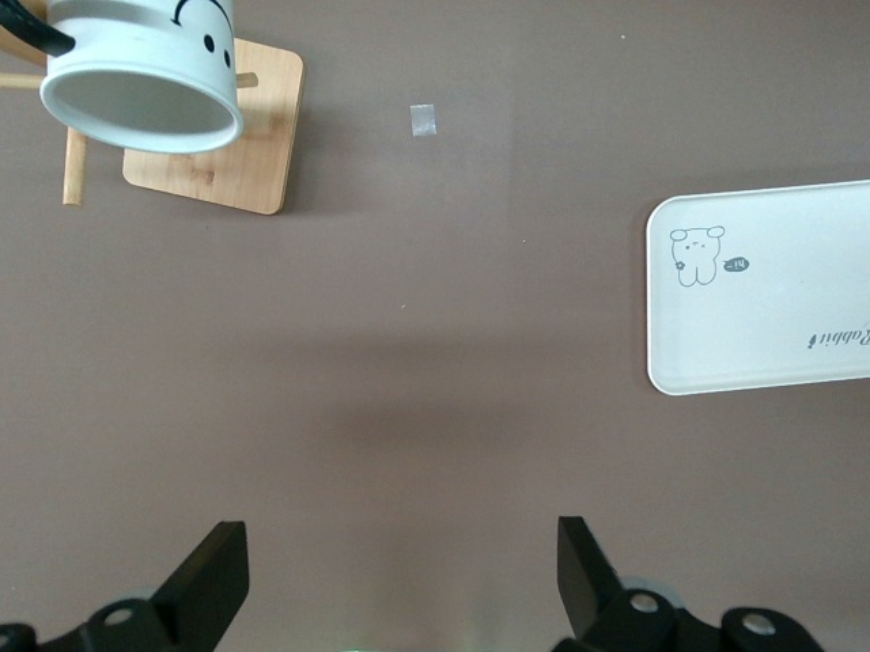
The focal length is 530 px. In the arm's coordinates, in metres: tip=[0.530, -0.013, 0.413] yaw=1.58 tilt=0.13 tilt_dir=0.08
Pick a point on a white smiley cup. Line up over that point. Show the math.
White smiley cup: at (131, 95)
Spot straight below the gripper: (425, 306)
Offset right in the image ≈ -0.162 m
Offset up in the image ≈ 0.168 m
Image right, in the arm's axes = (cos(yaw), sin(yaw)) = (cos(1.58), sin(1.58)) = (-0.009, 1.000)
Image up, in the arm's axes = (-sin(yaw), cos(yaw)) = (-1.000, -0.009)
Move = offset right * image right + offset up * image up = -0.162 * (-0.009, 1.000) + 0.168 * (-1.000, -0.009) = (-0.167, -0.164) m
Target = tip + move = (0.530, -0.013) + (-0.167, -0.164) = (0.363, -0.177) m
Length of the move = sqrt((-0.167)^2 + (-0.164)^2) = 0.234 m
Lined up already (within 0.02 m)? 0.234 >= 0.02, so no
